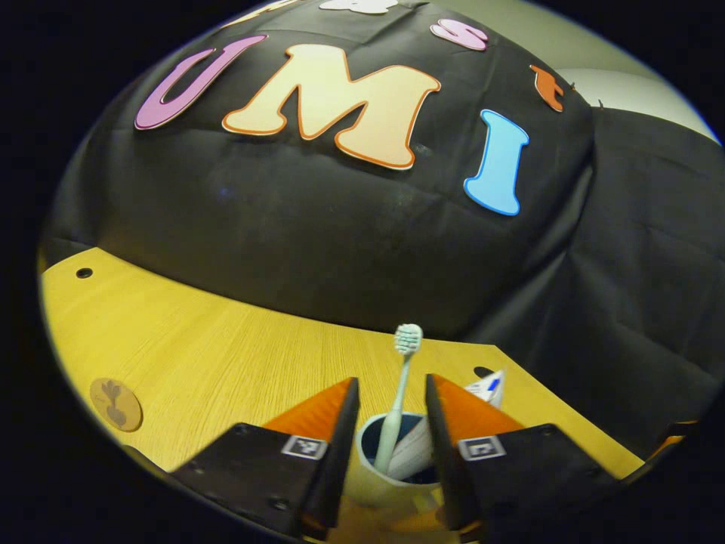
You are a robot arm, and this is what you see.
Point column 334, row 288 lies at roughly 42.7cm from the camera.
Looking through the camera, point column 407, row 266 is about 43.6cm away.
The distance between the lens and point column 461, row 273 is 46.0cm.
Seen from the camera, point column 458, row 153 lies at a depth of 38.3cm.
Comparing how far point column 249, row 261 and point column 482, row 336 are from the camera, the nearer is point column 249, row 261.
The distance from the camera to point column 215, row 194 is 34.1cm.
